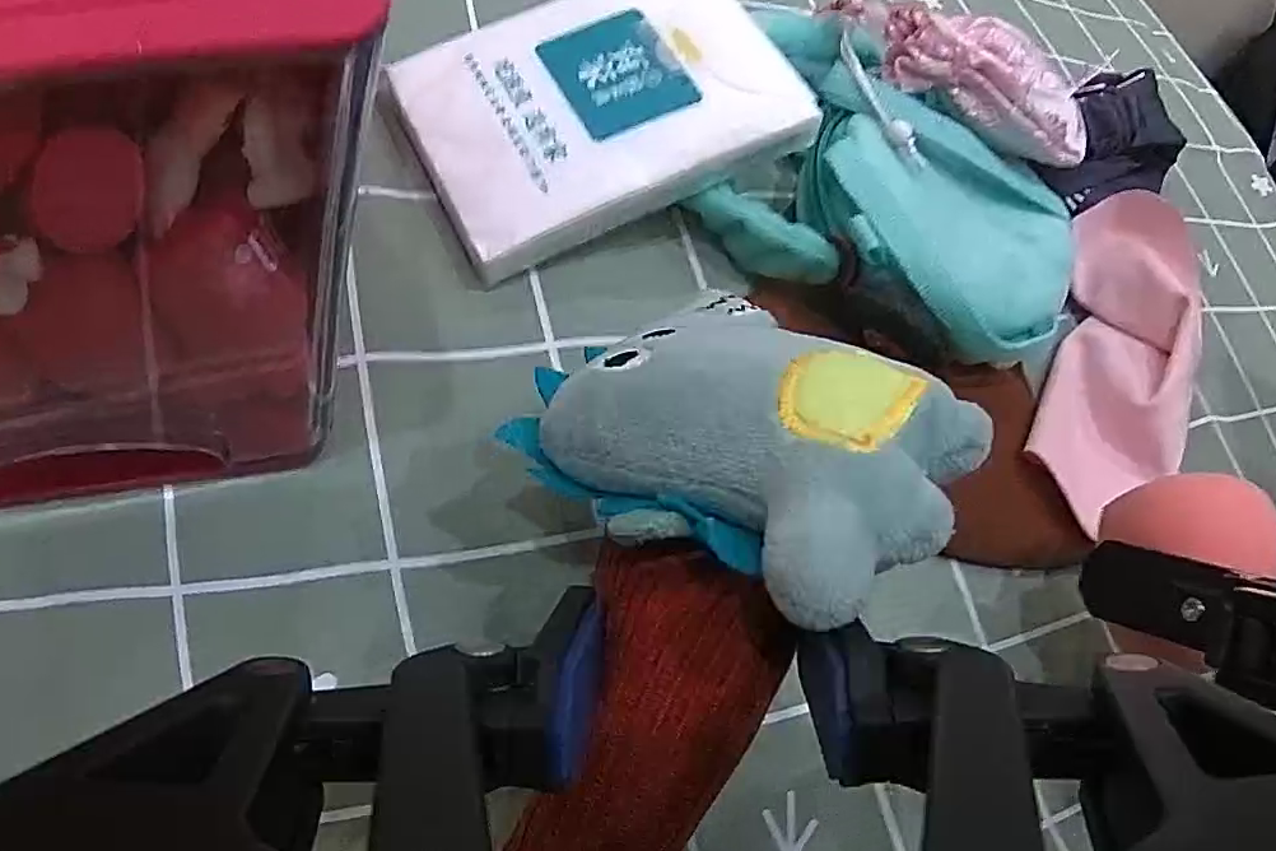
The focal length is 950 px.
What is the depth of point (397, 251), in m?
0.225
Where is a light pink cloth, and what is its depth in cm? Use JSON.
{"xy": [1121, 385], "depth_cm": 28.3}
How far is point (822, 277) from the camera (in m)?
0.250
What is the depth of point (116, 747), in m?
0.069
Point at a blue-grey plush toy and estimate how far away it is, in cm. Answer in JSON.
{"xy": [795, 454], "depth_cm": 12.6}
